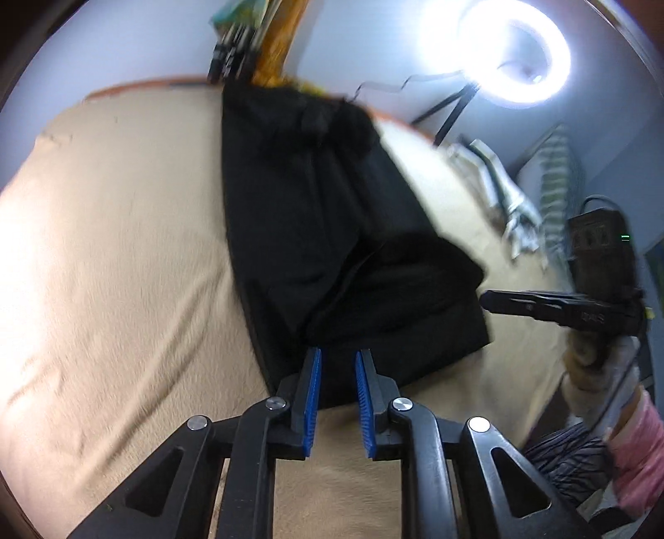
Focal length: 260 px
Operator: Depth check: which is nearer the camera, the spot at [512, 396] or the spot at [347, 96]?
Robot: The spot at [512, 396]
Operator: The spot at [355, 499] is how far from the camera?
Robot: Roughly 11.6 centimetres
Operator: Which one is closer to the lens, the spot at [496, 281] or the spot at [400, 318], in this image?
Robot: The spot at [400, 318]
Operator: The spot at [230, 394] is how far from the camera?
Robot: Roughly 12.2 centimetres
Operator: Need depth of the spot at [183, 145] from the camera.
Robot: Roughly 18.7 centimetres
